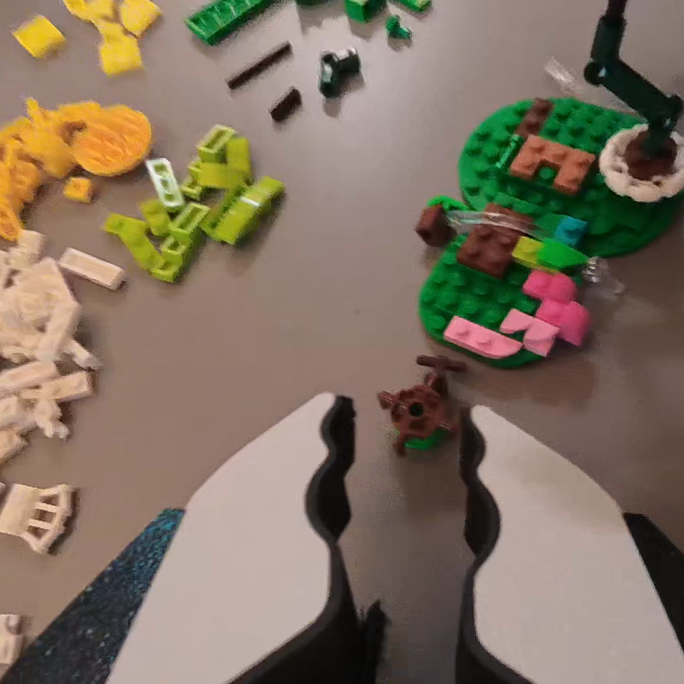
The point at [305, 164] vs the point at [527, 306]: is the first one nearer the camera? (Y/N) N
Which is closer to the camera if you compare the point at [662, 476] and the point at [5, 241]? Answer in a sentence. Comparing the point at [662, 476] with the point at [5, 241], the nearer to the camera is the point at [662, 476].
What's the as-the-crow-flies distance from the point at [98, 69] to the point at [305, 164], in centimetres? Answer in a sentence. Going straight from the point at [98, 69] to the point at [305, 164] covers 11.3 cm.
Of the point at [255, 279] and the point at [98, 69], which one is farther from the camera? Answer in a sentence. Of the point at [98, 69] and the point at [255, 279], the more distant from the viewpoint is the point at [98, 69].
How far does the camera sit from the point at [682, 509], in centimetres? Answer in a sentence. In camera coordinates, the point at [682, 509] has a depth of 14.8 cm.
